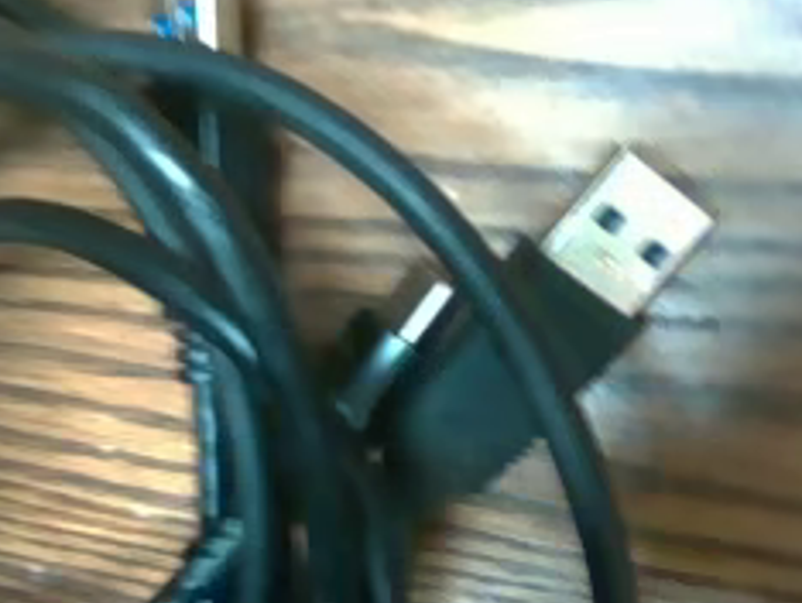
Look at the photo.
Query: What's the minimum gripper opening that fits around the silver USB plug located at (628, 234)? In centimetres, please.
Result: 1.2
